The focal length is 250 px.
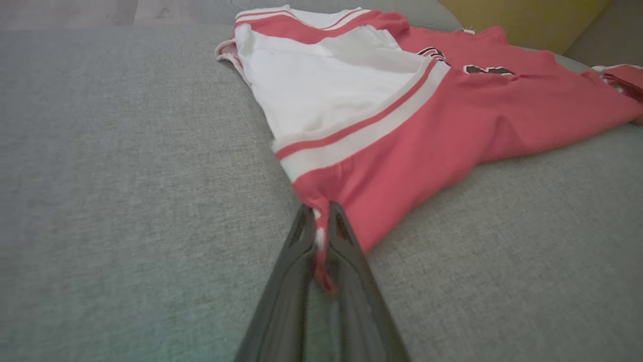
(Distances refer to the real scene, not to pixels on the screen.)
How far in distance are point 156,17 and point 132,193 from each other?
1.358 meters

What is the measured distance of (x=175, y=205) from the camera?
9.9cm

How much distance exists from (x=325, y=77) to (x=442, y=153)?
8.8 cm

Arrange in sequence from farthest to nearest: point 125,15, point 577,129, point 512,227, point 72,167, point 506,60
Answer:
point 125,15, point 506,60, point 577,129, point 512,227, point 72,167

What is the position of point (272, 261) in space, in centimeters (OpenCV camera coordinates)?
(-1.9, 2.6, 9.3)

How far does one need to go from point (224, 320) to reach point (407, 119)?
132mm

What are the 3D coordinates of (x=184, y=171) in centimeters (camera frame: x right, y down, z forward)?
(-6.1, -0.9, 10.9)

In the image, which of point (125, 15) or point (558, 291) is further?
point (125, 15)

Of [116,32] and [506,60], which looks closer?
[116,32]

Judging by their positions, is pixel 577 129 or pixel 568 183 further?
pixel 577 129

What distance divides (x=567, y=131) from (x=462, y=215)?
0.477 ft

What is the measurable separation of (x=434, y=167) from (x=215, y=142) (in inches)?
4.43

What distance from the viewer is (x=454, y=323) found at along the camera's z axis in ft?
0.302

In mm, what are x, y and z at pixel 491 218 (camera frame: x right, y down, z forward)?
(87, 14, 124)

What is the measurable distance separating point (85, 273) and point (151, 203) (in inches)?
1.23

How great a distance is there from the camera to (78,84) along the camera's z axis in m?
0.137

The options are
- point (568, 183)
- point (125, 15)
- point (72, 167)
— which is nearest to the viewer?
point (72, 167)

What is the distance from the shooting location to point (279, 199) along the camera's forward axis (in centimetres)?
10.9

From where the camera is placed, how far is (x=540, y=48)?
0.564m

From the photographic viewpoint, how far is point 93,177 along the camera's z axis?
0.330 ft

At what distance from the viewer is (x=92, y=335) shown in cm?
7.0

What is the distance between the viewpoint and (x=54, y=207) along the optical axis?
90 mm

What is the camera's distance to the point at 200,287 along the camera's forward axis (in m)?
0.083
